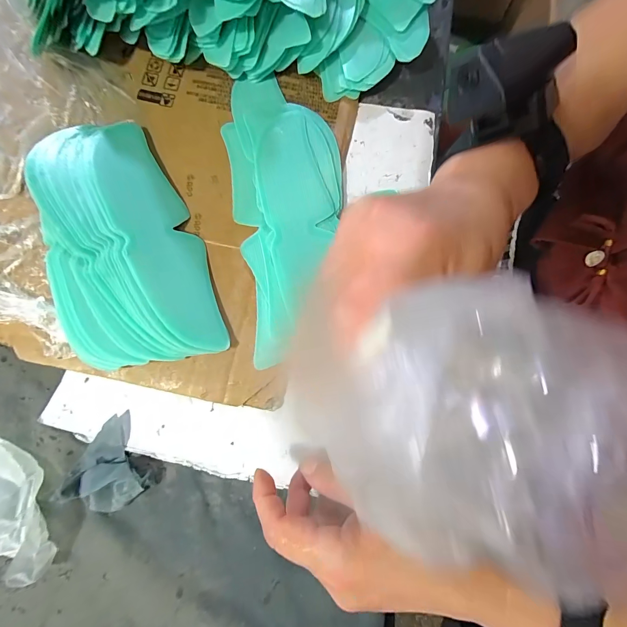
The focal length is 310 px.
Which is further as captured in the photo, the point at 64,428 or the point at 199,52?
the point at 199,52

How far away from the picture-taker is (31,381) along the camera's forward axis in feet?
0.91

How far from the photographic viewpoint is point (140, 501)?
258mm

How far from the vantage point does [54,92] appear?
320 mm

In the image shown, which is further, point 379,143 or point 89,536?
point 379,143

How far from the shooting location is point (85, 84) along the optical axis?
0.32m

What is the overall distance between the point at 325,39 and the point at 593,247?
30.5 centimetres

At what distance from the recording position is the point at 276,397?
0.890 feet

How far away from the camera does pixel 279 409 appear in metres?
0.27

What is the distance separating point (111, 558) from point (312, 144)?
40.2cm

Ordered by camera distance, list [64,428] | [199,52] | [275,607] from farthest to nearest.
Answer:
[199,52] → [64,428] → [275,607]

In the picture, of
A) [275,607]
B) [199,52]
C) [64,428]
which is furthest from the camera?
[199,52]

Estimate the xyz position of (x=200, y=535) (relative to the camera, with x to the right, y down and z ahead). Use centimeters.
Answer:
(-9.2, 18.1, 25.1)

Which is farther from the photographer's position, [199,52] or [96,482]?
[199,52]

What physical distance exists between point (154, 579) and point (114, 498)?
0.07 m

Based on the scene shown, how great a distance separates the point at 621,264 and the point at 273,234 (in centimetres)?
24.7

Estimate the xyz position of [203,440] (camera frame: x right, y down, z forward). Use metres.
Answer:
(-0.096, 0.111, 0.269)

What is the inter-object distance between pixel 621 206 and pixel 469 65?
13.5cm

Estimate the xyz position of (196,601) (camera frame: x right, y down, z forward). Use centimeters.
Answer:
(-9.1, 22.4, 24.0)

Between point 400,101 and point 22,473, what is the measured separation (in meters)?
0.50

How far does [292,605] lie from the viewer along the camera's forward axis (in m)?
0.24

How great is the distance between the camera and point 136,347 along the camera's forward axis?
0.25 m

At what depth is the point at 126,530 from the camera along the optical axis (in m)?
0.25
